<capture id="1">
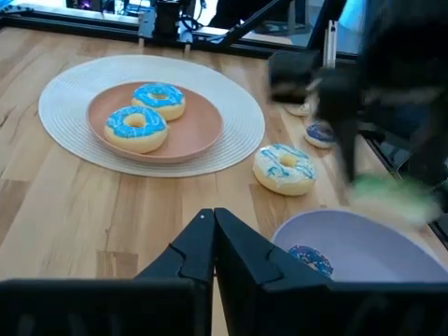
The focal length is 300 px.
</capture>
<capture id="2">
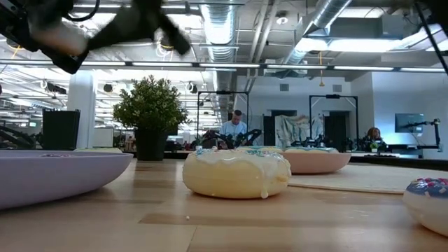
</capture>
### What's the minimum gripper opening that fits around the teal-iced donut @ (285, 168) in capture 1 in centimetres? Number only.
7.8

